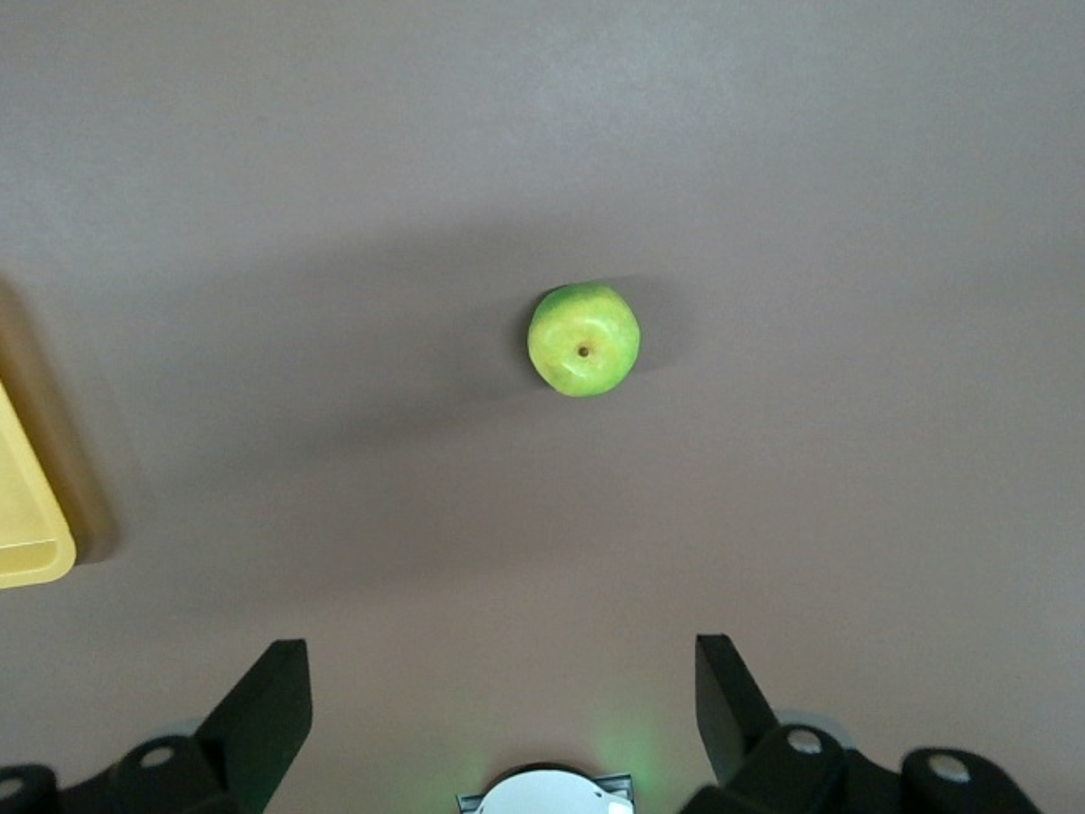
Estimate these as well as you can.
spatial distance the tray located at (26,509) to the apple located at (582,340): 19.6 inches
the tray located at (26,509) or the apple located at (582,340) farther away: The tray
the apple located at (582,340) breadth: 3.1 inches
